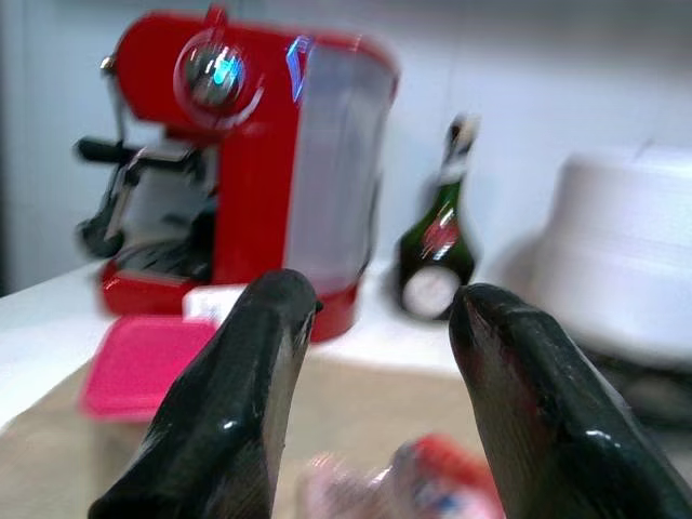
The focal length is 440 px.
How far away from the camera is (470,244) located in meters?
0.50

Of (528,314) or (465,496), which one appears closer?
(528,314)

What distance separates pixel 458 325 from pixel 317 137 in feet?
0.98

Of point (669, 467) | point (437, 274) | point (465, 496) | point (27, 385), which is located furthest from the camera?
point (437, 274)

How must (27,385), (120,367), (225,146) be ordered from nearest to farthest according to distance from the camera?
1. (120,367)
2. (27,385)
3. (225,146)

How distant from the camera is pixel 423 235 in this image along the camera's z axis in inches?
19.51

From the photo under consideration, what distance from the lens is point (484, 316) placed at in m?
0.08

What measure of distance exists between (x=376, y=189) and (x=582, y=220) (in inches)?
8.00

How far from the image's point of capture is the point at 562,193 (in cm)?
44.1

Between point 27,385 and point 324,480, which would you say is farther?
point 27,385

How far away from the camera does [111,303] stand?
1.291 feet

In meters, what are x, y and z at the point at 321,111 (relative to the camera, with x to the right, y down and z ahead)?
(-0.018, -0.121, 0.368)

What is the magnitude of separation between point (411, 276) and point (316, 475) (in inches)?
11.78

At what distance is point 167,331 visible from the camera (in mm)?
242

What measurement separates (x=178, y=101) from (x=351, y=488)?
31.6 centimetres

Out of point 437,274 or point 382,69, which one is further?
point 437,274

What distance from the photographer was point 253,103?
1.178 feet

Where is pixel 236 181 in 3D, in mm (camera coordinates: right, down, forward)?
(-91, -64, 373)

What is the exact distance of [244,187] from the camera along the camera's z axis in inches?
14.70

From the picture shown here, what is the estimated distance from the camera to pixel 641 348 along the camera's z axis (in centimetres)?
36.4

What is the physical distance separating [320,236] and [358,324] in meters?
0.13

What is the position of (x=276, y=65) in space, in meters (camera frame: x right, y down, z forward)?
(-0.054, -0.154, 0.352)

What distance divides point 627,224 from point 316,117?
277 mm
